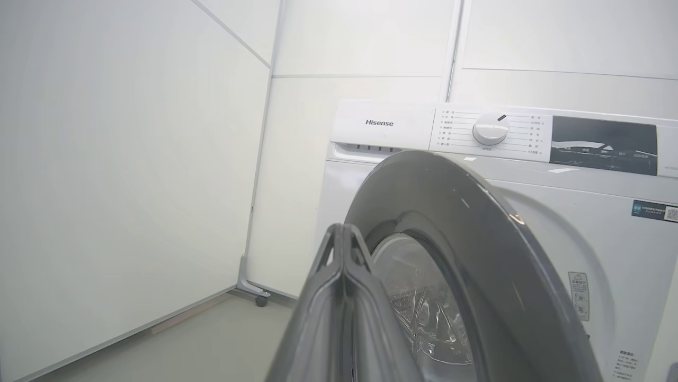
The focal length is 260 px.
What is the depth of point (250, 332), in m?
0.853
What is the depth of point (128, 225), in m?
0.650
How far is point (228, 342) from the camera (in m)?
0.794
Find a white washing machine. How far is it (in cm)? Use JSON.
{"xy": [580, 166], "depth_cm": 35.9}
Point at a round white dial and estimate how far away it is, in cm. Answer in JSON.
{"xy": [490, 128], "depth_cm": 38.7}
